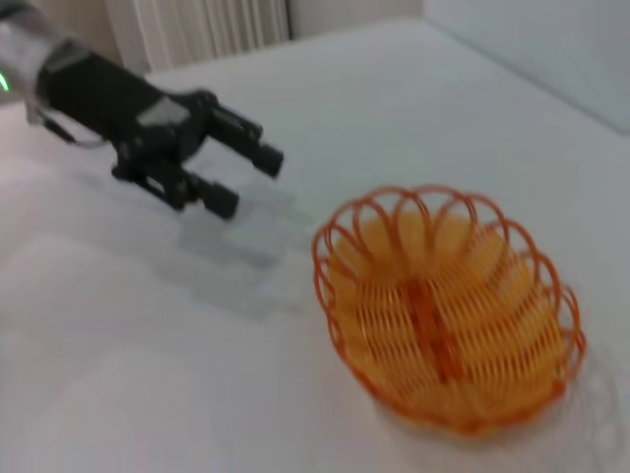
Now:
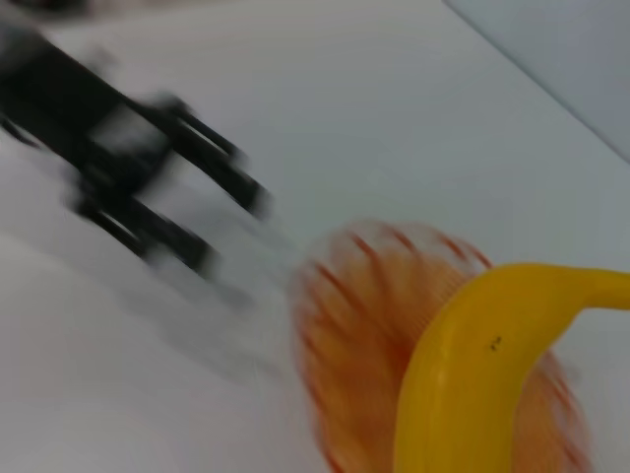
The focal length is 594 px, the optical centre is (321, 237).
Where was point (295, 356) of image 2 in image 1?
[317, 302]
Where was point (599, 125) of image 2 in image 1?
[593, 102]
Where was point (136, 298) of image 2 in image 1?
[170, 267]
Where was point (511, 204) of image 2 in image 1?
[513, 171]
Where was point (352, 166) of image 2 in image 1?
[363, 152]
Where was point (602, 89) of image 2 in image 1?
[591, 68]
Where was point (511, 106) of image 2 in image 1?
[508, 96]
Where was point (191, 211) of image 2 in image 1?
hidden
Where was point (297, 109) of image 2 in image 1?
[311, 114]
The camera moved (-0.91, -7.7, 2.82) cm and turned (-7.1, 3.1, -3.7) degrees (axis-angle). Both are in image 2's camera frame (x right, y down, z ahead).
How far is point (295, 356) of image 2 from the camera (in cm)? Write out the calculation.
Same point in image 1: (317, 302)
Lens distortion: small
With the camera's turn undone = (317, 302) rotated by (7.1, -3.1, 3.7) degrees = (283, 227)
Shift in y = 227 - 356 = -129 px
Pixels from centre = 227 - 237 = -10 px
Depth = (focal length * move down - pixels from centre * move ahead) / shift = (594 * (-7.7) - (-10) * 2.82) / (-129) = (-4573.8 - (-28.2)) / (-129) = -4545.6 / (-129) = 35.2 cm
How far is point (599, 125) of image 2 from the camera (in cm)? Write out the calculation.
Same point in image 1: (593, 102)
Lens distortion: small
With the camera's turn undone = (593, 102) rotated by (7.1, -3.1, 3.7) degrees = (574, 44)
Shift in y = 44 - 125 = -81 px
Pixels from centre = 44 - 237 = -193 px
Depth = (focal length * move down - pixels from centre * move ahead) / shift = (594 * (-7.7) - (-193) * 2.82) / (-81) = (-4573.8 - (-544.26)) / (-81) = -4029.54 / (-81) = 49.7 cm
